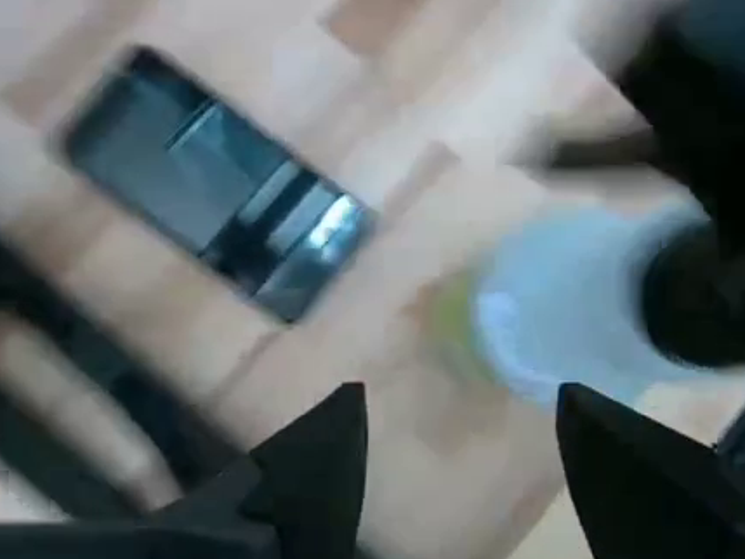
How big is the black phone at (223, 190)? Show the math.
Real span ≈ 15.5 cm
Endpoints: (95, 97), (336, 273)
Span in the image = √((336 − 95)² + (273 − 97)²) = 298 px
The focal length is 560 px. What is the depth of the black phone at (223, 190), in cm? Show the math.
Depth = focal length × real span ÷ span in the image = 560 × 15.5 ÷ 298 = 29.1 cm
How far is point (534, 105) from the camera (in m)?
0.35
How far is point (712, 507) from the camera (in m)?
0.06
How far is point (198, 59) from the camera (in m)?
0.30
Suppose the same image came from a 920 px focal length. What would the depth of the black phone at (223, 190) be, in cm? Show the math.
Depth = focal length × real span ÷ span in the image = 920 × 15.5 ÷ 298 = 47.9 cm
